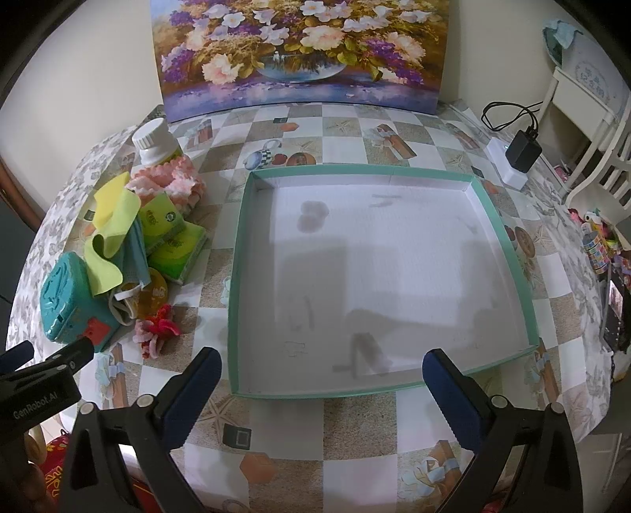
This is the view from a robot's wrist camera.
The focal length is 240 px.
Depth of the surface at 258,377 from the viewer?
(a) 187 mm
(b) 106 mm
(c) 60 mm
(a) 187 mm
Between the surface at 353,437 and the surface at 342,274, which is further from where the shot was taken?
(a) the surface at 342,274
(b) the surface at 353,437
(a) the surface at 342,274
I'd like to know the distance between the surface at 209,381 and the surface at 353,437.
(a) 233 mm
(b) 133 mm
(c) 410 mm
(b) 133 mm
